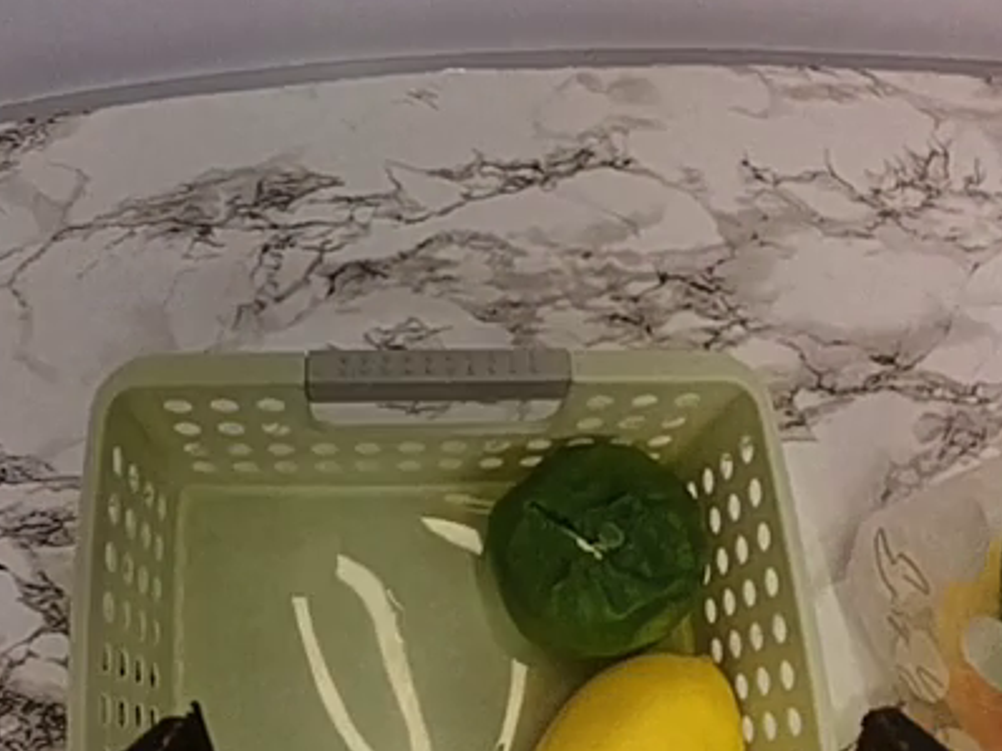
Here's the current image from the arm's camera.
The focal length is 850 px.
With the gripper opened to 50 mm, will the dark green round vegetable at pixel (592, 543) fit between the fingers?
no
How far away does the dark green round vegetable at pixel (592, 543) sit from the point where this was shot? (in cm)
25.9 cm
